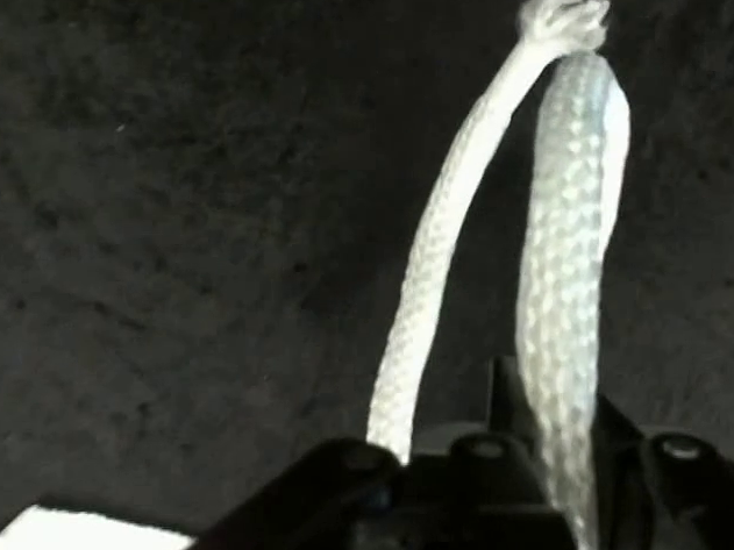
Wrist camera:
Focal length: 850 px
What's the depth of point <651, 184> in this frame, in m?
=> 0.309 metres
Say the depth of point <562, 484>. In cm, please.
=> 13.8 centimetres
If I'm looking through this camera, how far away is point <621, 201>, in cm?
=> 31.0 centimetres
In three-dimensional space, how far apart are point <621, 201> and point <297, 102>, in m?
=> 0.123 metres
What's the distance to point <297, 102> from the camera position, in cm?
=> 27.7 centimetres
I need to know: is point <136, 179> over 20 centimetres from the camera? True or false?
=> true
